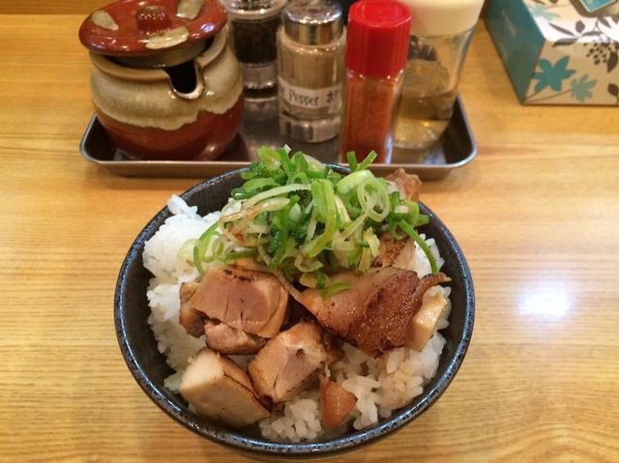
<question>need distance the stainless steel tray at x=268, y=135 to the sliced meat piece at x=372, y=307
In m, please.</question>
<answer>0.195m</answer>
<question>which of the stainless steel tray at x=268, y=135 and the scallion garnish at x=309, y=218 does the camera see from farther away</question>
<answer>I think the stainless steel tray.</answer>
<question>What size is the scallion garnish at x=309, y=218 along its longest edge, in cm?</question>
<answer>About 8.4cm.</answer>
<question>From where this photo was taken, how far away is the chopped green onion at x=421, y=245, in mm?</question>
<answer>Roughly 302mm.</answer>
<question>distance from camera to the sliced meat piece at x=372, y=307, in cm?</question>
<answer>Approximately 27.8cm.</answer>
